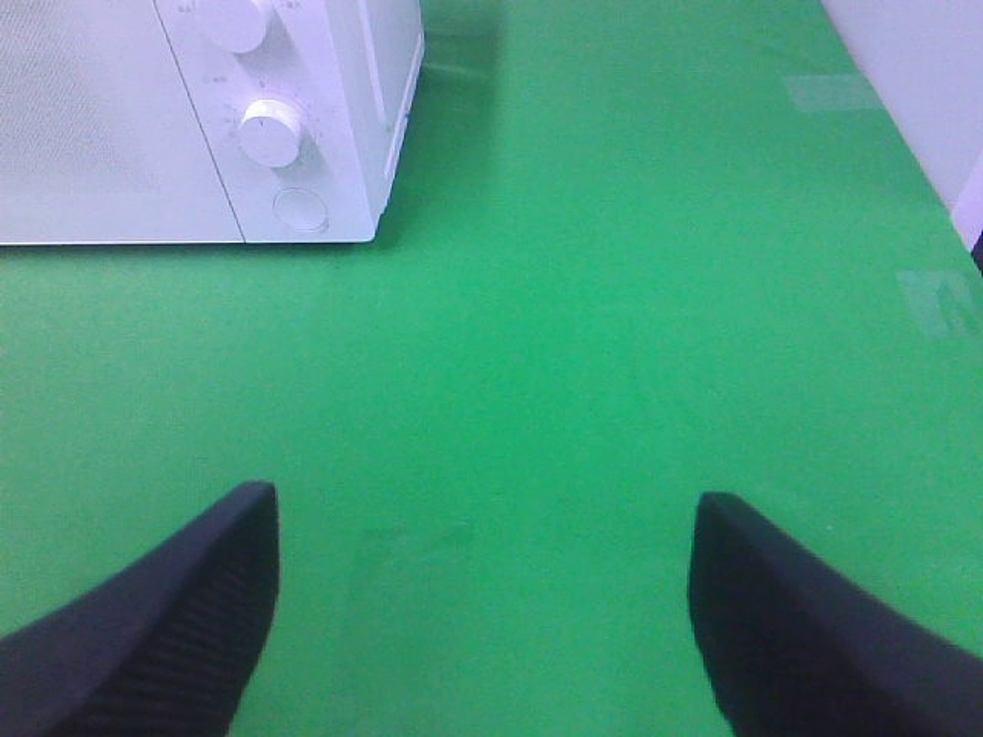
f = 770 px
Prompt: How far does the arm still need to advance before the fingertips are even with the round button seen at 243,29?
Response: I'd say 338mm.

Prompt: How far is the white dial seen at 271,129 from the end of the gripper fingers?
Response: It's 382mm.

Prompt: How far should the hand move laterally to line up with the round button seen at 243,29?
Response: Looks like 123mm left.

